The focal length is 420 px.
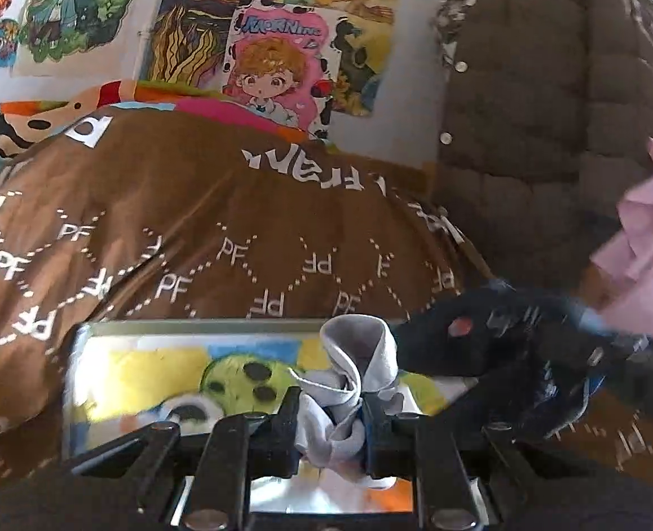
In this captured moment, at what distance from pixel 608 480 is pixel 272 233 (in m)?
0.431

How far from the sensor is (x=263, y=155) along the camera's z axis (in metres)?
0.519

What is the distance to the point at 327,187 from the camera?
548 mm

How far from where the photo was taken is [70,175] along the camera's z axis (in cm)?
39.5

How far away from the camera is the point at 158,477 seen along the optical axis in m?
0.071

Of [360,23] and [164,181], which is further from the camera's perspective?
[360,23]

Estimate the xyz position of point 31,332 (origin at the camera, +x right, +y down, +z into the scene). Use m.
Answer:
(-0.236, 0.048, 0.274)

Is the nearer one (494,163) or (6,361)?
(6,361)

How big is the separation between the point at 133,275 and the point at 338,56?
2.411ft

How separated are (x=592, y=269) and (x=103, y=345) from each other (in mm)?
629

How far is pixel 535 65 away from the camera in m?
0.592

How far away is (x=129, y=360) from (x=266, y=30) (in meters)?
0.768

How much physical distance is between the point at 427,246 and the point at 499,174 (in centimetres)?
25.3

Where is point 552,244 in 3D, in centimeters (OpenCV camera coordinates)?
(35.3, -3.8, 59.5)

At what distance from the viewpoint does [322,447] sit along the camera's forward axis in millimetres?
114

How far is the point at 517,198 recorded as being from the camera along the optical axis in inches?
24.68

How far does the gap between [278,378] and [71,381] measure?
0.180 m

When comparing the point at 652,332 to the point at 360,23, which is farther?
the point at 360,23

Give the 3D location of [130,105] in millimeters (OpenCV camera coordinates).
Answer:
(-276, -230, 522)

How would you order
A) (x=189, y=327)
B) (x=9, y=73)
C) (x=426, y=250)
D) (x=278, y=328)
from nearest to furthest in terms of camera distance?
(x=189, y=327) < (x=278, y=328) < (x=426, y=250) < (x=9, y=73)

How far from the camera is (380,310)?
46.4 cm

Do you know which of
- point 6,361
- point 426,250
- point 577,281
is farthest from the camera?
point 577,281

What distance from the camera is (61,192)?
0.377 metres
